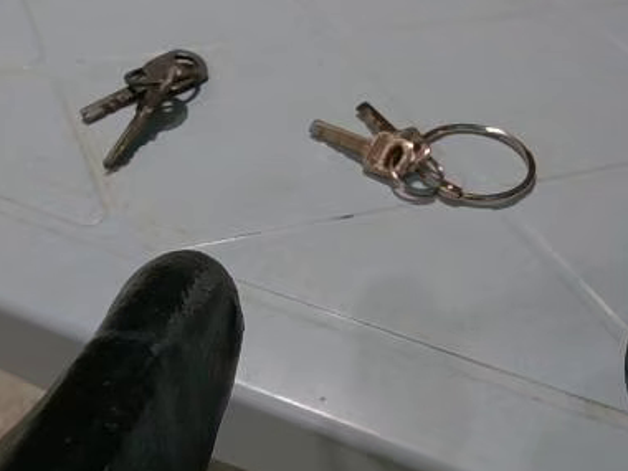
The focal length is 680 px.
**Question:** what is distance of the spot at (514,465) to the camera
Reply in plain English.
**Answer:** Measured from the camera, the spot at (514,465) is 15.1 centimeters away.

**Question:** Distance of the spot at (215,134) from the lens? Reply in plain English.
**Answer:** Along the camera's viewing axis, the spot at (215,134) is 24.2 centimeters out.

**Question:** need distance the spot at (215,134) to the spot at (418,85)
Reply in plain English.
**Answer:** Between the spot at (215,134) and the spot at (418,85), the distance is 8.0 centimeters.

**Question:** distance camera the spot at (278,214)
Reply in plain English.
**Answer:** From where the picture was taken, the spot at (278,214) is about 21.3 centimeters away.

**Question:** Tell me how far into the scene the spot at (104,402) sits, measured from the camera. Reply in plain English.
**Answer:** The distance from the camera to the spot at (104,402) is 6.8 centimeters.

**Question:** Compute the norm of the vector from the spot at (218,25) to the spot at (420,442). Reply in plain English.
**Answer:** A straight line from the spot at (218,25) to the spot at (420,442) would be 20.4 centimeters long.

